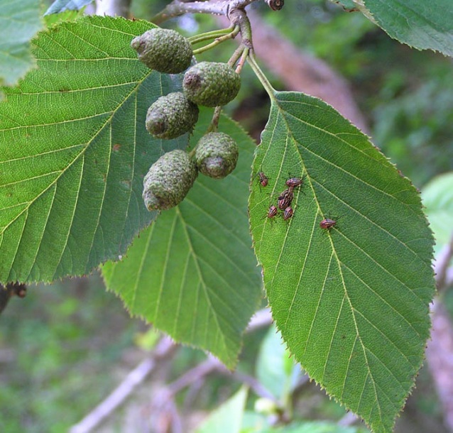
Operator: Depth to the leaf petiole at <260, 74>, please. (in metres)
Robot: 0.242 m
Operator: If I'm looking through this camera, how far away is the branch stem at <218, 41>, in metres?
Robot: 0.246 m
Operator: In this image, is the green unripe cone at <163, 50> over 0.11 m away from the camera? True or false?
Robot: true
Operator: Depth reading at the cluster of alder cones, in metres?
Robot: 0.238 m
